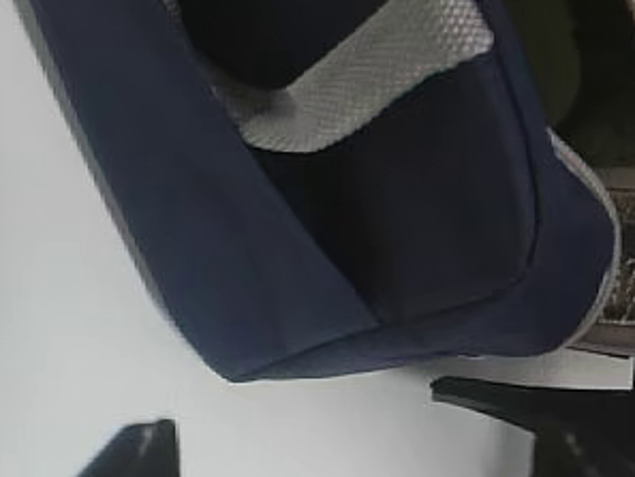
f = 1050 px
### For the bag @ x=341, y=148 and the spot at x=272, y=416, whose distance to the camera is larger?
The spot at x=272, y=416

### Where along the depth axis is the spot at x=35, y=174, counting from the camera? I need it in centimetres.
36.6 centimetres

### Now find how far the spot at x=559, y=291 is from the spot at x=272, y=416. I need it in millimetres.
165 millimetres

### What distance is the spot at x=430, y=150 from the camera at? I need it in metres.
0.237 metres

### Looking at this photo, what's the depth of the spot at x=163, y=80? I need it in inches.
11.8 inches

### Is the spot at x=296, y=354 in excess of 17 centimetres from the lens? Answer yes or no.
Yes

